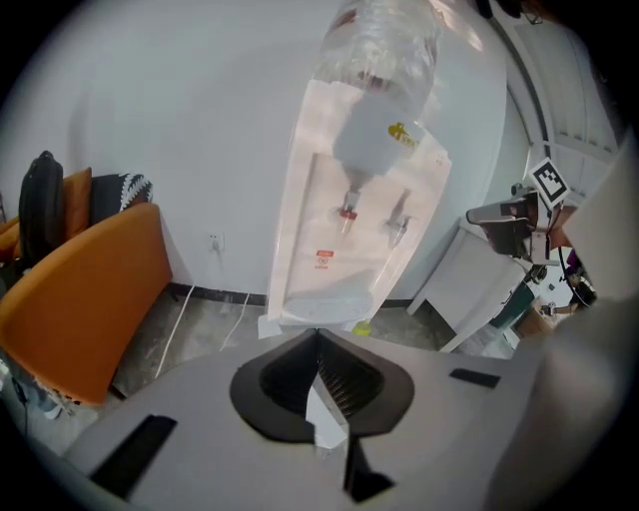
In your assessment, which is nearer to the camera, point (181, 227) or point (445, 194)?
point (181, 227)

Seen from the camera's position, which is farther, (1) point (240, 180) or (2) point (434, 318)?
(2) point (434, 318)

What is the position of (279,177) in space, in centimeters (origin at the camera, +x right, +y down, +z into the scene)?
(-13.4, -27.6, 48.5)

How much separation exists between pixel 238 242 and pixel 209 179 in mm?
270

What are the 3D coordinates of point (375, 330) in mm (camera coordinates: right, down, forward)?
(354, 456, 820)

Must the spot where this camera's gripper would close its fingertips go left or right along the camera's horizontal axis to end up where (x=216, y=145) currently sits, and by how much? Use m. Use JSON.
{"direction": "left", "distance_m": 0.348}

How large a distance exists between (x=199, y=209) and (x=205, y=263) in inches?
10.32

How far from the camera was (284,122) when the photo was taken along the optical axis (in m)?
0.391

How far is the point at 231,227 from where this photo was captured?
0.549 m

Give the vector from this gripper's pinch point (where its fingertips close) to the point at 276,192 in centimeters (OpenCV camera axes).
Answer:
(-15.7, -28.4, 40.1)

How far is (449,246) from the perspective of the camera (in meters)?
0.824

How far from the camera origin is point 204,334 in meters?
0.554

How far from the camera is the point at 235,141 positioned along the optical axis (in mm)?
392

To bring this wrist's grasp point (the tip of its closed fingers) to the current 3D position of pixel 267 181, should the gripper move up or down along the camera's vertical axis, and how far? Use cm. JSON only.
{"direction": "up", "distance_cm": 31.7}

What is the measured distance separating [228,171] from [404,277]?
1.090 metres

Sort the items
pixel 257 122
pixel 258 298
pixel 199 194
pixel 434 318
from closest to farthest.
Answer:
pixel 257 122
pixel 199 194
pixel 258 298
pixel 434 318

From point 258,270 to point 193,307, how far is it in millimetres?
437

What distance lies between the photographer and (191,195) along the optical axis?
0.450m

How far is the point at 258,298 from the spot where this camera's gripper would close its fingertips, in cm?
75.2

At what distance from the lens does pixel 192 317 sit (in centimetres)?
59.9

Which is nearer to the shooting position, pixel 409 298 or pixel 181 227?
pixel 181 227

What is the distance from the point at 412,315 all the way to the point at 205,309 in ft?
4.473

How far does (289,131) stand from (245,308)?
0.827 metres

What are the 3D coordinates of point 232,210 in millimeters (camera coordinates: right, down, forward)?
(-322, -173, 514)

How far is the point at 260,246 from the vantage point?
0.613 m

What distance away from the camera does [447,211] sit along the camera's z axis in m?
0.683

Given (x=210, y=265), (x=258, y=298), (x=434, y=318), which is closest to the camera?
(x=210, y=265)
